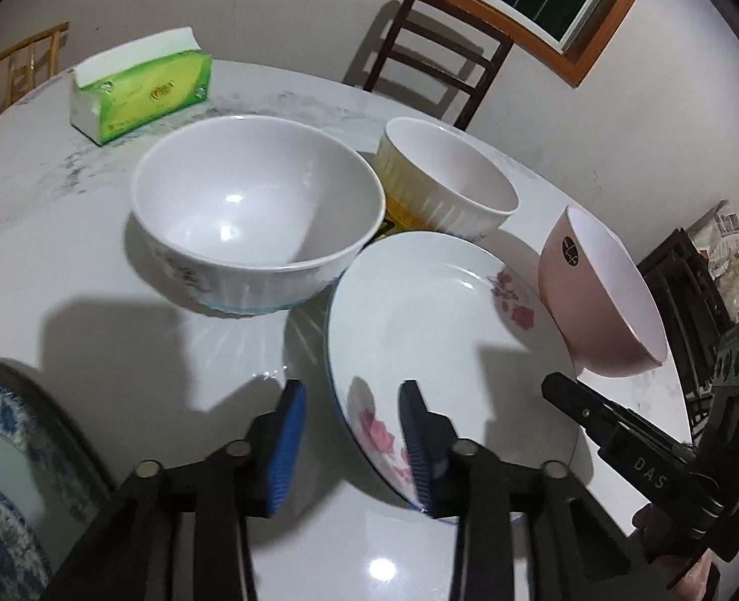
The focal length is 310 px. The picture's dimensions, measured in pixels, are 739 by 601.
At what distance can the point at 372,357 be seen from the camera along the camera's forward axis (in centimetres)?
15.4

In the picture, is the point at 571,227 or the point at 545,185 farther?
the point at 545,185

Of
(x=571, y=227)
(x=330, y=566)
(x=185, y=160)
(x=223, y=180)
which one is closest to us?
(x=330, y=566)

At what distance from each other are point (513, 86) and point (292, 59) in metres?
0.75

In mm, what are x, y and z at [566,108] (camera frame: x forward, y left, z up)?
(856, -770, 740)

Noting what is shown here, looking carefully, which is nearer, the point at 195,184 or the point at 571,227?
the point at 195,184

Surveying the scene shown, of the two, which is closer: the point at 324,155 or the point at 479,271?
the point at 324,155

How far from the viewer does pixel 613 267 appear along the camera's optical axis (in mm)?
243

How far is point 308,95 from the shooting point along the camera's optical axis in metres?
0.33

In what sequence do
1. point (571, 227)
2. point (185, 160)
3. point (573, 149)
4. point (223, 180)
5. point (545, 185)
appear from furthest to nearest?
point (573, 149) > point (545, 185) > point (571, 227) > point (223, 180) > point (185, 160)

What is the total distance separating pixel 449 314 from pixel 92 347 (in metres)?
0.20

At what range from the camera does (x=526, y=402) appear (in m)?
0.17

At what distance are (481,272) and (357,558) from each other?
18.8 cm

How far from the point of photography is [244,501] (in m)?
0.06

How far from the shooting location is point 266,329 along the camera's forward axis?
150 millimetres

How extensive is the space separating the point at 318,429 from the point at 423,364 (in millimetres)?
68

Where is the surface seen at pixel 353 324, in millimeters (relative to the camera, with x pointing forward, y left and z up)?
(146, 7, -11)

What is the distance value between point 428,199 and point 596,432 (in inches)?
6.61

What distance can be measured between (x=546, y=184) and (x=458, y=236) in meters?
0.45

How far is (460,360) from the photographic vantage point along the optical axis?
0.18 m

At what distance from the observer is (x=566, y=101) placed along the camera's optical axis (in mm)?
830

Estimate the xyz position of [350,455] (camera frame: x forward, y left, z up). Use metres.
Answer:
(0.131, 0.008, -0.071)

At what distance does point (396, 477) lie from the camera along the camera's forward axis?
11.1cm
